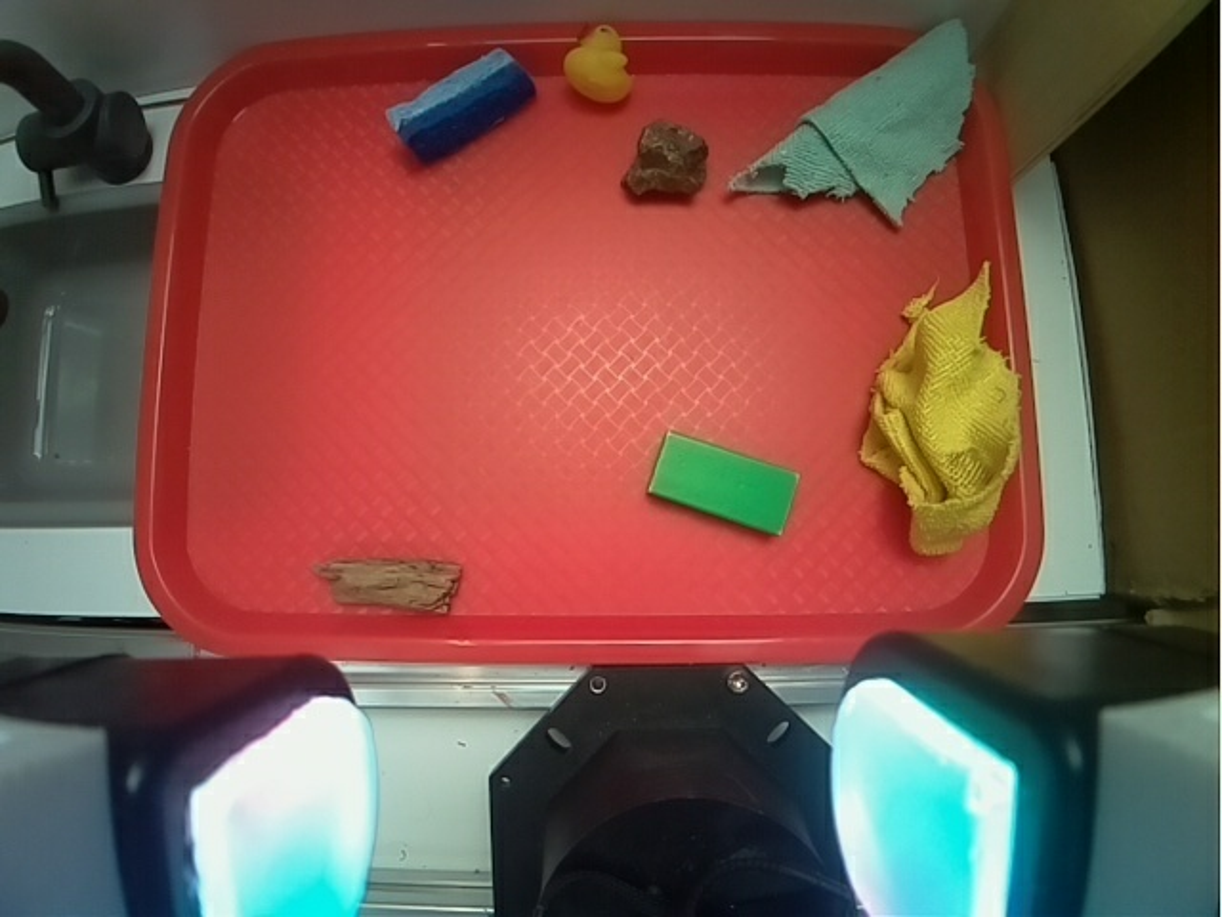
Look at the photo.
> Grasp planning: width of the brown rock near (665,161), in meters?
Close to 0.03m.
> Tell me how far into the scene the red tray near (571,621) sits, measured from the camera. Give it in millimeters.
Its depth is about 288mm.
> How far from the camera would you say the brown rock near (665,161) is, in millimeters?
Roughly 294mm.
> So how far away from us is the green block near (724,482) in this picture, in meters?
The green block near (724,482) sits about 0.28m away.
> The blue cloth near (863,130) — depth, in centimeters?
Maybe 29cm.
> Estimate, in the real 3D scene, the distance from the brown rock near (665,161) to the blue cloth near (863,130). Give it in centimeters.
~9cm
